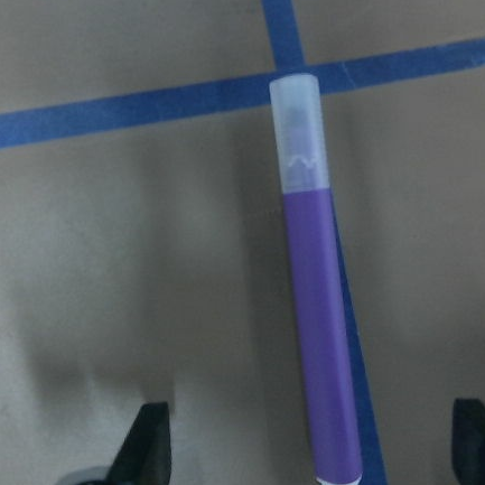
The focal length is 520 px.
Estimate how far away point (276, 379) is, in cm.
17.5
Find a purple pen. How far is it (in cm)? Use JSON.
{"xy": [294, 94], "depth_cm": 16.1}
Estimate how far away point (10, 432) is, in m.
0.160
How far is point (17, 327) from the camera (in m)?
0.160
